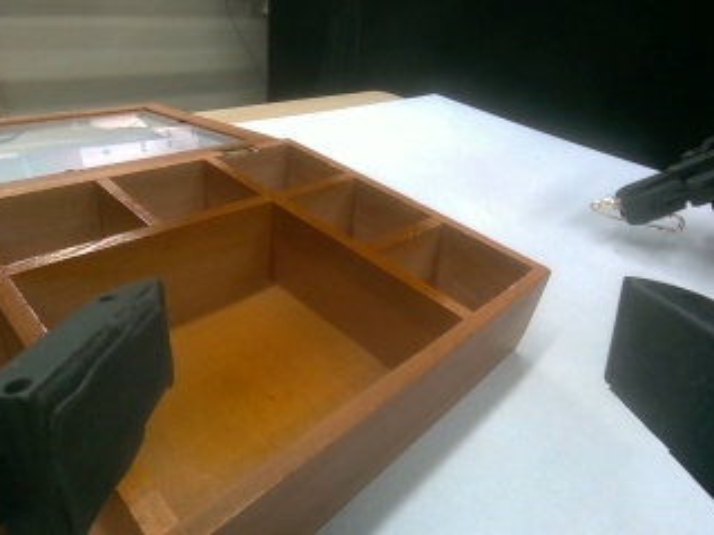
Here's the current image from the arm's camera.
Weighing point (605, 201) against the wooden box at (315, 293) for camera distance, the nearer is the wooden box at (315, 293).
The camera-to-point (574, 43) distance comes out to 758 millimetres.
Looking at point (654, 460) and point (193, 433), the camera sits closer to point (193, 433).
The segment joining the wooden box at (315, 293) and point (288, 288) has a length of 21 millimetres.
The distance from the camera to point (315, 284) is 247 millimetres.
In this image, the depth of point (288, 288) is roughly 263 millimetres.
